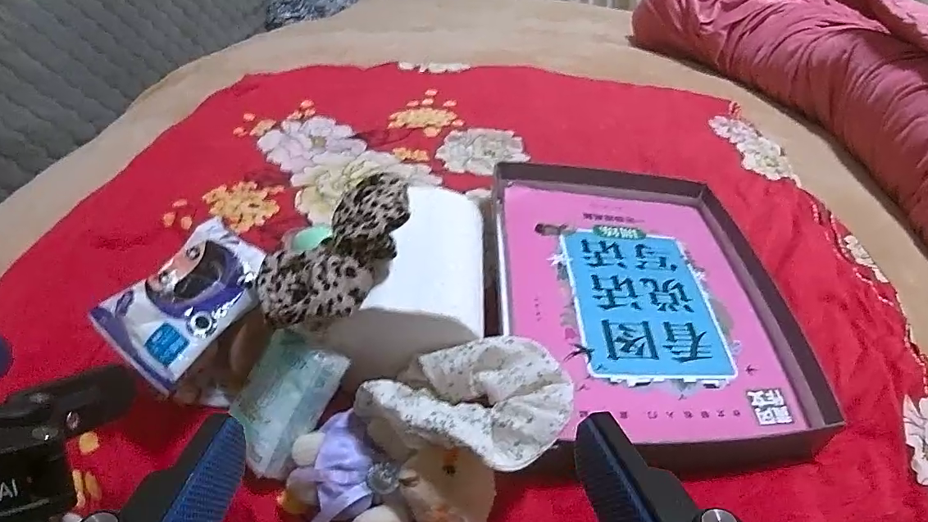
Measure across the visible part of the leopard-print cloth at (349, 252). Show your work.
Physical size ≈ 9.4 cm
Edges: (267, 319), (408, 205)
Size in pixels = √((408 − 267)² + (319 − 205)²) = 181 px
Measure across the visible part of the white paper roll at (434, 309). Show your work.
Physical size ≈ 5.9 cm
Edges: (384, 279), (480, 337)
Size in pixels = √((480 − 384)² + (337 − 279)²) = 112 px
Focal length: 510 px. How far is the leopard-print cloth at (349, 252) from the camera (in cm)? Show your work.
Distance from the camera = focal length × physical size / size in pixels = 510 × 9.4 / 181 = 26.5 cm
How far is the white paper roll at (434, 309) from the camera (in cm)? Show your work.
Distance from the camera = focal length × physical size / size in pixels = 510 × 5.9 / 112 = 26.9 cm
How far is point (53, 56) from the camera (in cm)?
63.7
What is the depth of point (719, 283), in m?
0.37
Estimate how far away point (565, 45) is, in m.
1.02
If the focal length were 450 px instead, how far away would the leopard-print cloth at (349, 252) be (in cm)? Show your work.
Distance from the camera = focal length × physical size / size in pixels = 450 × 9.4 / 181 = 23.4 cm
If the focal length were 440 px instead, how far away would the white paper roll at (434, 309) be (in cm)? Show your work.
Distance from the camera = focal length × physical size / size in pixels = 440 × 5.9 / 112 = 23.2 cm
